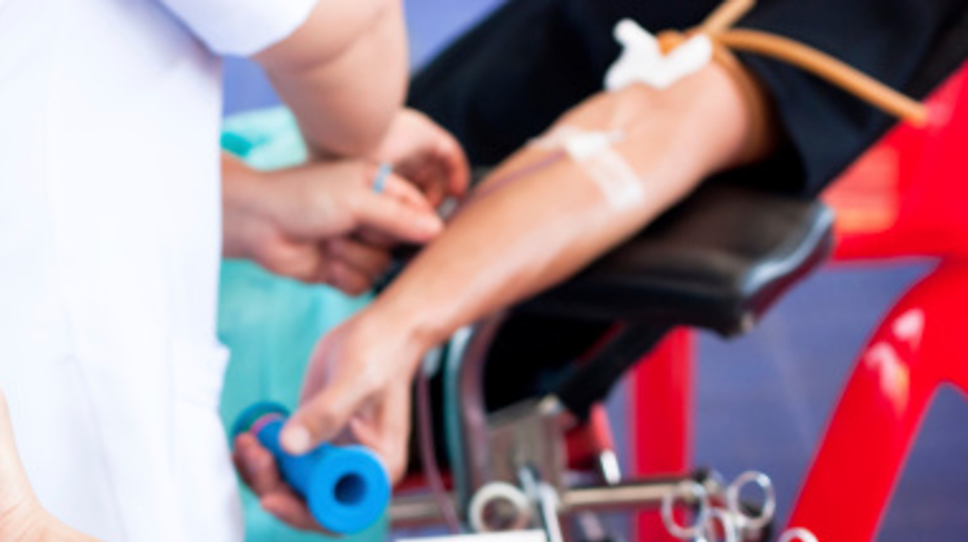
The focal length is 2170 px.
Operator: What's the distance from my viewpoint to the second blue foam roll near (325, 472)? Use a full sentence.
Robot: Seen from the camera, the second blue foam roll near (325, 472) lies at a depth of 106.2 cm.
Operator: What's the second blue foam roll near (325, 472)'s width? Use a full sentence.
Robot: For the second blue foam roll near (325, 472), the width is 3.4 cm.
